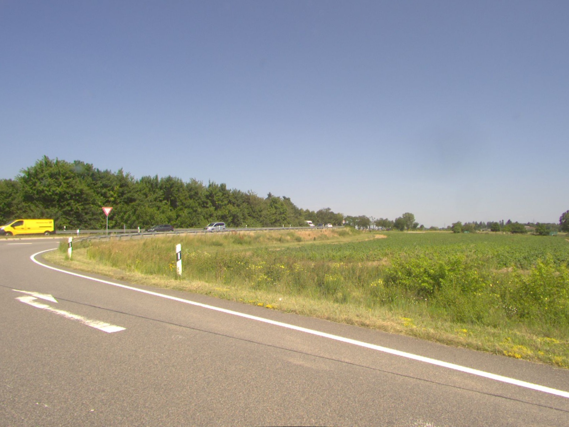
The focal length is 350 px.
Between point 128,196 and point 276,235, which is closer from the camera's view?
point 128,196

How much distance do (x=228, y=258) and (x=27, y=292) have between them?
23.5ft

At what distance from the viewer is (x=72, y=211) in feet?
162

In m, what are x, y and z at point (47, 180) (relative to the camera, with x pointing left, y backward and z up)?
(31.18, -46.99, 4.17)

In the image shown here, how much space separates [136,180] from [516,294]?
6087cm

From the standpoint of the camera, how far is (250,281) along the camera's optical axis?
11125 millimetres

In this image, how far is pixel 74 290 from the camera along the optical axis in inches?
319

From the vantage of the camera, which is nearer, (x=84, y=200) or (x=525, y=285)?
(x=525, y=285)

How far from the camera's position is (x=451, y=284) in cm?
814

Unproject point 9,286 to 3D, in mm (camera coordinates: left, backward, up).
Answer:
(6642, -8603, -1700)

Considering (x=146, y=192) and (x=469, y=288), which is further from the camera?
(x=146, y=192)

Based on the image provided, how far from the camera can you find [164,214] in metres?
61.6

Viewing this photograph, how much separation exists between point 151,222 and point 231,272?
50.5 meters

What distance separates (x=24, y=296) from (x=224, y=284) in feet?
16.7

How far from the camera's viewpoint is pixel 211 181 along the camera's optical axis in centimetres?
7439

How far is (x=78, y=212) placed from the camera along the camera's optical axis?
163 feet

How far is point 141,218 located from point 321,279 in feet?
174

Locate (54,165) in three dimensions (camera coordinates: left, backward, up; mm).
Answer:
(32869, -50978, 6477)

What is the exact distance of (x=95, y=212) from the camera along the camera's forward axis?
170 feet

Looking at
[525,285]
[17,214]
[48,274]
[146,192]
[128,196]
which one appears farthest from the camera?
[146,192]

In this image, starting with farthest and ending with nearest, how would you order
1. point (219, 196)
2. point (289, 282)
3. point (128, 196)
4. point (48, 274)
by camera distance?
1. point (219, 196)
2. point (128, 196)
3. point (48, 274)
4. point (289, 282)

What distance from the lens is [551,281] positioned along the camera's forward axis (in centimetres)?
675

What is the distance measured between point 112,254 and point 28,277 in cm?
611
